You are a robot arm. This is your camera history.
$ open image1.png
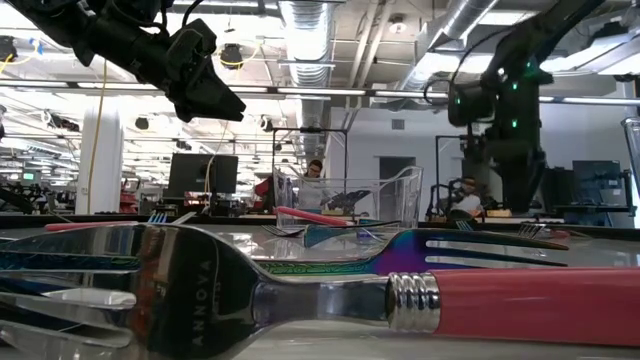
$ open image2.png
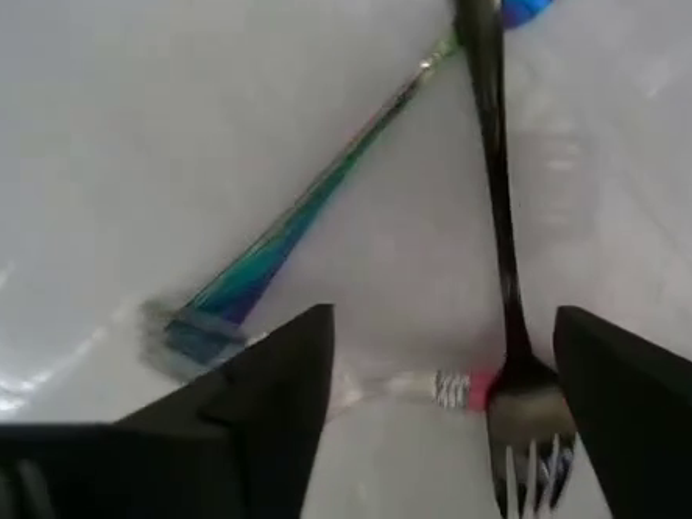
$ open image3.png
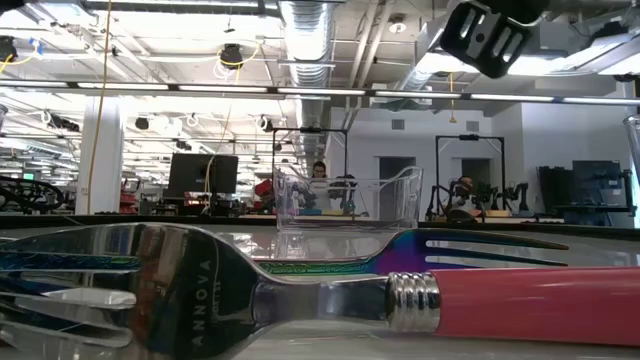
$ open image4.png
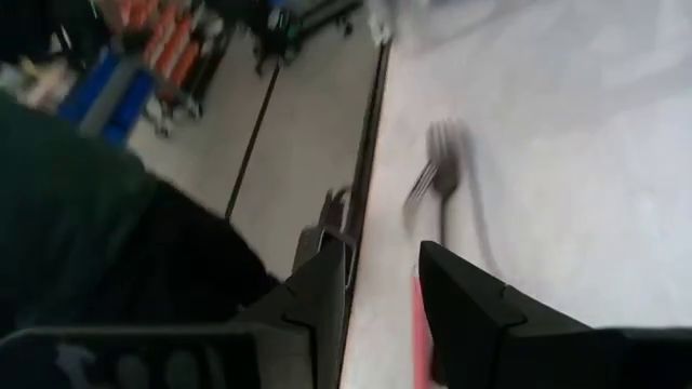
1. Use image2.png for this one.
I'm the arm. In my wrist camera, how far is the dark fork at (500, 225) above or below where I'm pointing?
1.2 cm up
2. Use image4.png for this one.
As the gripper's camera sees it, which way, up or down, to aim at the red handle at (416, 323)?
down
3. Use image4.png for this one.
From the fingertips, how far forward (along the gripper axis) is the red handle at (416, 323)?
10.6 cm
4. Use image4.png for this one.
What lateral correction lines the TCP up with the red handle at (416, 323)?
3.6 cm to the right
